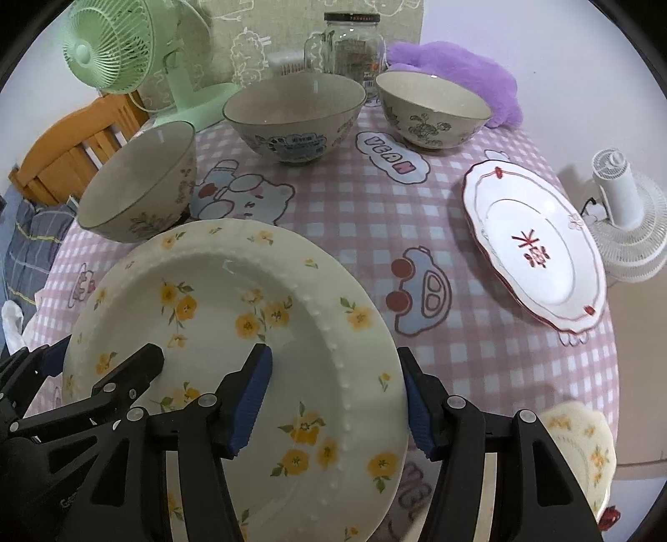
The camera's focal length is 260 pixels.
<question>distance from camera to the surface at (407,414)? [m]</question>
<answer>0.086 m</answer>
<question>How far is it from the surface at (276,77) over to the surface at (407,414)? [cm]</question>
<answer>30.1 cm</answer>
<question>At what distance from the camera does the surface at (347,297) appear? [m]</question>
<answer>0.112 m</answer>
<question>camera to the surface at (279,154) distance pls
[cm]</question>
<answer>18.9 cm</answer>
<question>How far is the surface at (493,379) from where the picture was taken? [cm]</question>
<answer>14.2 cm</answer>
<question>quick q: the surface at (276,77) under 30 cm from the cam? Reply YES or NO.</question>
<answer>YES</answer>
